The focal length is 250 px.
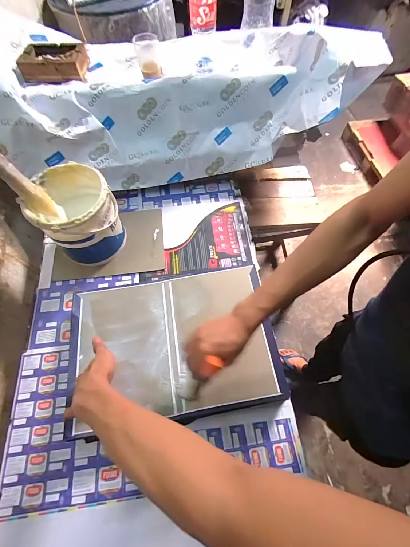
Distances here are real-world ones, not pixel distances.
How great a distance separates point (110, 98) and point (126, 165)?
6.61 inches

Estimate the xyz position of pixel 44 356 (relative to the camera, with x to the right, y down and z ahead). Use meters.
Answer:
(-0.372, 0.192, 0.589)

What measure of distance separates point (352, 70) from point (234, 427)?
31.95 inches

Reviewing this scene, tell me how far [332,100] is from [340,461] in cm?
140.8

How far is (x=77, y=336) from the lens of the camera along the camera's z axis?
1.805ft

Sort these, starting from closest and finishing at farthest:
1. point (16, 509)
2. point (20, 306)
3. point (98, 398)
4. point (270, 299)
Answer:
1. point (98, 398)
2. point (270, 299)
3. point (16, 509)
4. point (20, 306)

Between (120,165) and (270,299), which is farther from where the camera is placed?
(120,165)

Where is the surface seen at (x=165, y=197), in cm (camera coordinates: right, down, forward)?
(-12.6, -24.0, 80.5)

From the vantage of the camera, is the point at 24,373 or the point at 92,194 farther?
the point at 92,194

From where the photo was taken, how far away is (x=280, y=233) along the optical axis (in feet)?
3.087

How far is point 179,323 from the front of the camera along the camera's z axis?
0.554 m

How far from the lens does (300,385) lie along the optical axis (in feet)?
3.592

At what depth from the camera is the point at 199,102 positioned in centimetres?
70.0

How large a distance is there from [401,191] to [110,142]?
69.2 centimetres

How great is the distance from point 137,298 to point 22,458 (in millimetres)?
381

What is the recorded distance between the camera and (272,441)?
20.50 inches

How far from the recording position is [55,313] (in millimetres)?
638

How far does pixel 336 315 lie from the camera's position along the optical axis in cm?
146.0

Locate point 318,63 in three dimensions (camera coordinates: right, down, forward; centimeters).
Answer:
(28.4, -52.8, 63.9)

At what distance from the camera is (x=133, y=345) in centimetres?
53.9

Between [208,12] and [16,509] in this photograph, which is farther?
[208,12]

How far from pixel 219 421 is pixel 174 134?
2.410 feet

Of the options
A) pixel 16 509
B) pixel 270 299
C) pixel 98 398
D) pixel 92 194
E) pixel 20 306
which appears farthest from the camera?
pixel 20 306
